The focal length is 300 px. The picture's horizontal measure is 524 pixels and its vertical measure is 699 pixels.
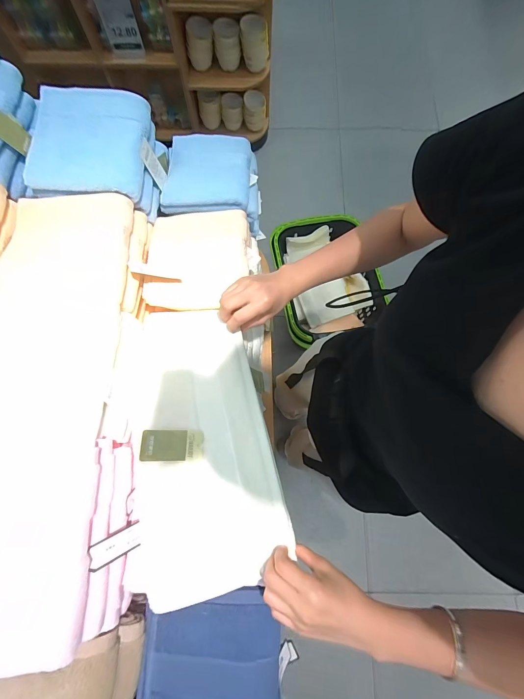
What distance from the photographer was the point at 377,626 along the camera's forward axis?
317 millimetres

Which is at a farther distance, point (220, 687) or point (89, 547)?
point (220, 687)

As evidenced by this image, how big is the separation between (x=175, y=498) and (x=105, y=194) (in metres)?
0.453

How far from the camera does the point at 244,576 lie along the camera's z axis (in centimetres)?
35.9

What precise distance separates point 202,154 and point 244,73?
1208 millimetres

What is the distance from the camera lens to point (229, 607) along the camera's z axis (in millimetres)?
398

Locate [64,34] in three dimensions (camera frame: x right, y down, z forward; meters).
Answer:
(-0.871, -1.389, 1.334)

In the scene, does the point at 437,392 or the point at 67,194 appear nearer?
the point at 437,392

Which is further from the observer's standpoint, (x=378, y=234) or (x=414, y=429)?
(x=378, y=234)

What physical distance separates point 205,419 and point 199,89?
1688mm

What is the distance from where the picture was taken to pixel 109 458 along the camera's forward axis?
0.368 metres

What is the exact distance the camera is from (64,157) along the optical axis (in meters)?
0.444

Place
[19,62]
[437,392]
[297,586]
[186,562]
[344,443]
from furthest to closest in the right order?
[19,62]
[344,443]
[186,562]
[297,586]
[437,392]

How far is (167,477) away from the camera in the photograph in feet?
1.296

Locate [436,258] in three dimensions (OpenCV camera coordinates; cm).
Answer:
(15.2, -7.9, 26.3)

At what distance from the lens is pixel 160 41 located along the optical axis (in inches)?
52.08

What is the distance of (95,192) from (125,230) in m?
0.076

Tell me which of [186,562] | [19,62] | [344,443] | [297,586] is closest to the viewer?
[297,586]

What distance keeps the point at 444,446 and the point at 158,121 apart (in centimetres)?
212.3

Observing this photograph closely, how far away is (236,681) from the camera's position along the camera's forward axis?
1.218 feet

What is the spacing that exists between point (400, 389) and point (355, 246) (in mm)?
252

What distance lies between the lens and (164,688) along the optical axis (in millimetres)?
372

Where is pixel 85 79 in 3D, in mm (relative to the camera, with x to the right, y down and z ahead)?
(-791, -1206, 1352)
